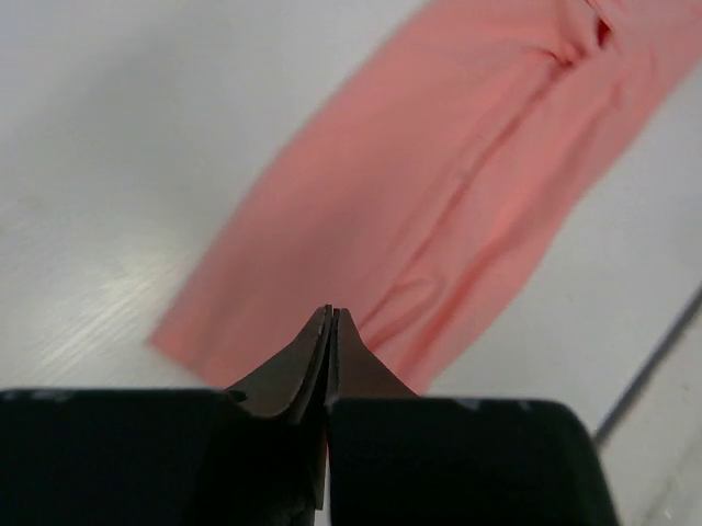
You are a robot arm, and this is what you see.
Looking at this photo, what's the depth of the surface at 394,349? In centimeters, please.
About 32.0 centimeters
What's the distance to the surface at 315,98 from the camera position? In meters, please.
About 0.303 meters
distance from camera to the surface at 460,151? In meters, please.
About 0.336 meters
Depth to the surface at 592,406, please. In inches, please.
About 15.3 inches
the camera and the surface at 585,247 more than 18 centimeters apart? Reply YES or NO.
YES
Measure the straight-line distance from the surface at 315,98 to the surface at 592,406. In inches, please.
About 14.1 inches
